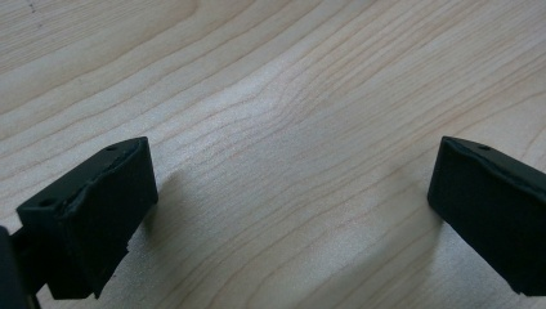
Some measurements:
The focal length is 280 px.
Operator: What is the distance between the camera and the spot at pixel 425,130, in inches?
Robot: 4.2 in.
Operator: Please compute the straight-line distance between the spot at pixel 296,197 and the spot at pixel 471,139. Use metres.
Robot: 0.071 m.
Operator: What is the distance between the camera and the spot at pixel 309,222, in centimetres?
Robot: 9.3 cm.
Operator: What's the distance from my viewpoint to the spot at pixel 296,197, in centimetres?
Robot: 9.6 cm.
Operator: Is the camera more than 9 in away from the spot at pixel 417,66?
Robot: Nope.
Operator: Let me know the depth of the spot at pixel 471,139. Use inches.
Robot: 4.2 in.
